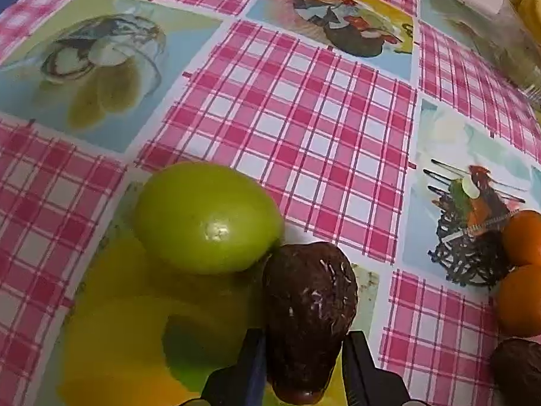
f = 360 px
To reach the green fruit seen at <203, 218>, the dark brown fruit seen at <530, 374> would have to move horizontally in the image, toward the left.
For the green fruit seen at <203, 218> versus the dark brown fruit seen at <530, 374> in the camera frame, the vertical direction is up.
